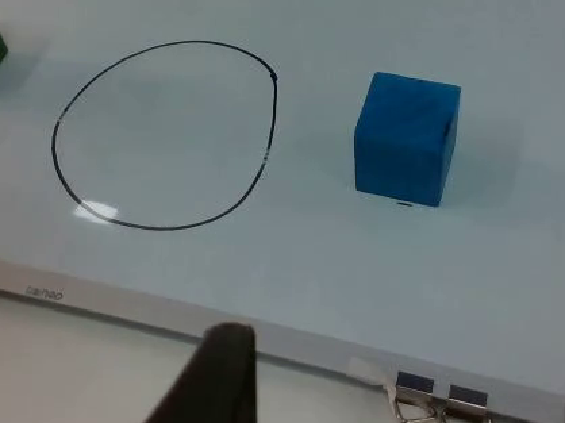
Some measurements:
Query: Tell me how wide the blue cube at x=407, y=138 is. (Unit: inches)
Result: Roughly 2.1 in
Query: Work out how far the binder clip at x=434, y=407 is from the camera's viewpoint. (Unit: inches)
Result: Roughly 15.1 in
Query: the depth at the blue cube at x=407, y=138? (Unit: inches)
Result: Roughly 16.6 in
Query: would the black hand-drawn circle at x=166, y=135 be more than 10 in across
Write 1 for yes and 0 for no.
Result: 0
Query: distance from camera to the black hand-drawn circle at x=166, y=135? (Unit: inches)
Result: Roughly 20.0 in
